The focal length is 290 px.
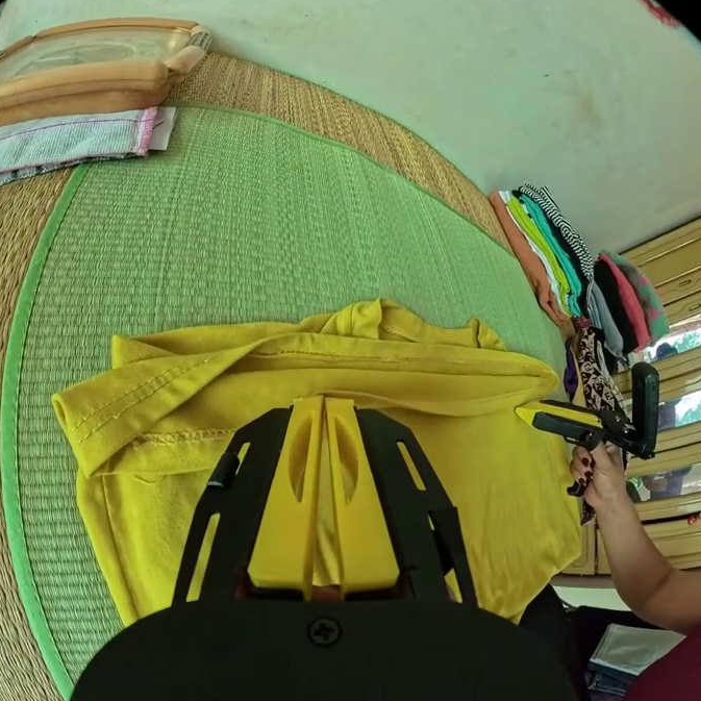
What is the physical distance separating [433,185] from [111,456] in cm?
79.3

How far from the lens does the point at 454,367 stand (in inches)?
15.53

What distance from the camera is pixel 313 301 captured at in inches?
11.87

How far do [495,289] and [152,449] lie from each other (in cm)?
71.3

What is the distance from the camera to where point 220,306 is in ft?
0.781

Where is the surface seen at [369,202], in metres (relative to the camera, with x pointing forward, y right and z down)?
(0.442, 0.032, -0.235)

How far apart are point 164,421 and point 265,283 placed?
6.51 inches

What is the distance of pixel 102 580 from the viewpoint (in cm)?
10.3

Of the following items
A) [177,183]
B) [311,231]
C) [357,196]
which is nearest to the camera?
[177,183]

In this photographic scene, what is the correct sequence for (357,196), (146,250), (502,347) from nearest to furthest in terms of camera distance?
(146,250), (357,196), (502,347)

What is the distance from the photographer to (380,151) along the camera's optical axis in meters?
0.572

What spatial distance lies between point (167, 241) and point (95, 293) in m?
0.081

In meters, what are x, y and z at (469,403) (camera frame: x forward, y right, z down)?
(0.392, 0.169, 0.069)

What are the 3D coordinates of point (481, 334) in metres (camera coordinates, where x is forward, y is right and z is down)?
(0.474, 0.221, -0.032)

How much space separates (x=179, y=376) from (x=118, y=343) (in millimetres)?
49

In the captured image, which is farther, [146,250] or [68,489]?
[146,250]

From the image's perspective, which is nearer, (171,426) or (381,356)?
(171,426)

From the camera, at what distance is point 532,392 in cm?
53.7

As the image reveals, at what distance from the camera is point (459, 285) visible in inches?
20.64

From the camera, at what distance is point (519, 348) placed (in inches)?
24.47

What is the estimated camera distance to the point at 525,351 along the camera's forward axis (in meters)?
0.644

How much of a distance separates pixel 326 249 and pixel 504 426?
15.02 inches

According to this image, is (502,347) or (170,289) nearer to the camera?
(170,289)
